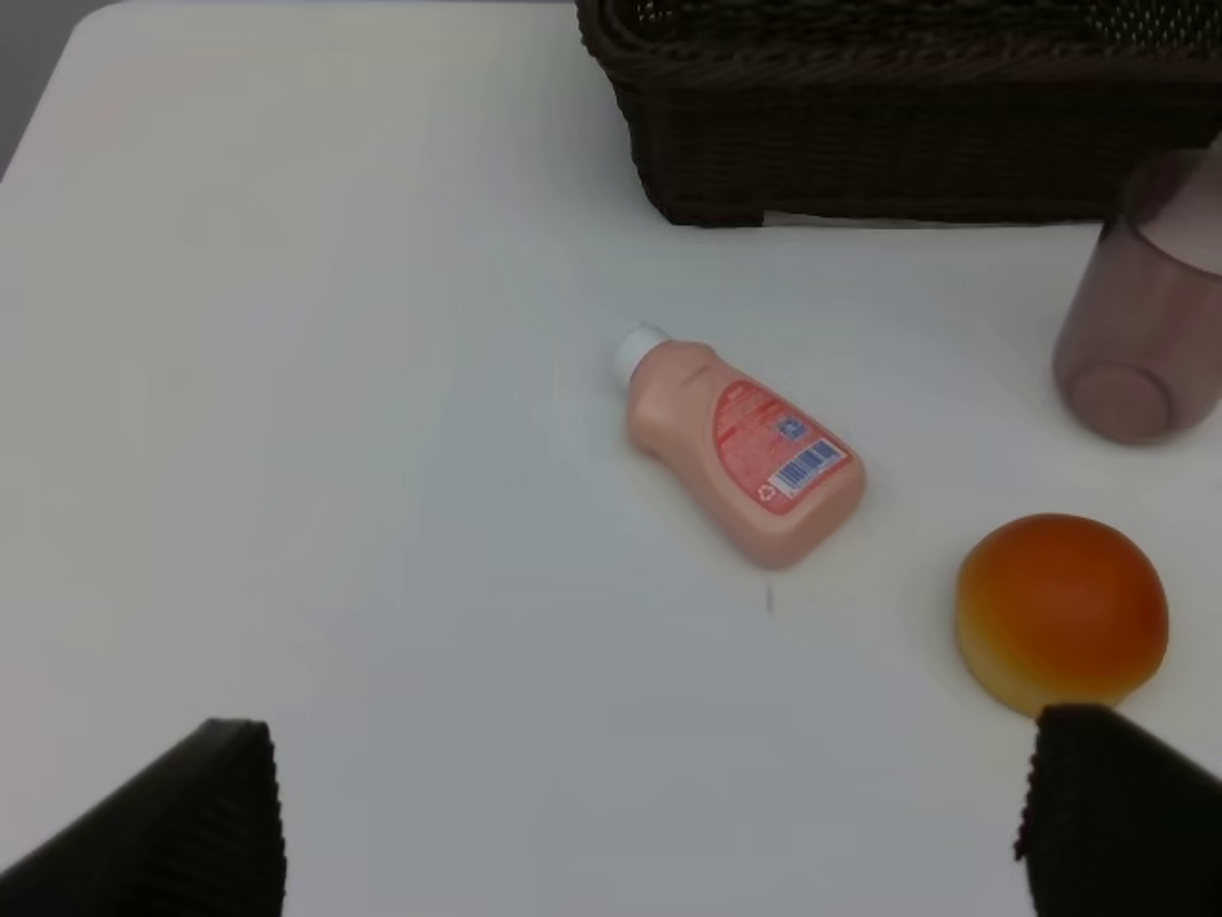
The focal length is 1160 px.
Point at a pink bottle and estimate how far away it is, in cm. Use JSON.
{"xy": [760, 467], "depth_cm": 41.1}
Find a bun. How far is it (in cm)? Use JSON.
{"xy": [1062, 602], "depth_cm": 36.5}
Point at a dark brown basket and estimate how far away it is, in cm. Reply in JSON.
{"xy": [860, 109], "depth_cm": 46.7}
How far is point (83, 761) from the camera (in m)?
0.38
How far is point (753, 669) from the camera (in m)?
0.40
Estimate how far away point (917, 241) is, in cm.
52.4
